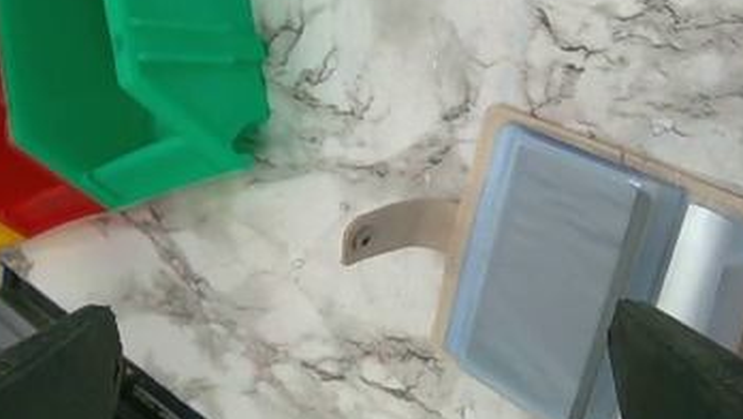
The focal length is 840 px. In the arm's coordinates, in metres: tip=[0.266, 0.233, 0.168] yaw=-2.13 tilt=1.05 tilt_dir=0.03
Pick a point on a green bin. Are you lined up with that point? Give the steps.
Green bin: pixel (131, 50)
Spot straight below the gripper: (706, 251)
Offset right in the image ≈ -0.213 m
Offset up in the image ≈ 0.074 m
Image right, in the arm's axes = (cos(yaw), sin(yaw)) = (cos(-2.13), sin(-2.13)) = (-0.531, -0.848)
Image up, in the arm's axes = (-sin(yaw), cos(yaw)) = (0.848, -0.531)
Move = offset right * image right + offset up * image up = -0.213 * (-0.531, -0.848) + 0.074 * (0.848, -0.531) = (0.176, 0.141) m
Target = tip + move = (0.266, 0.233) + (0.176, 0.141) = (0.442, 0.374) m
Distance to move = sqrt(0.176^2 + 0.141^2) = 0.226 m
Lined up (within 0.02 m)? 0.226 >= 0.02, so no
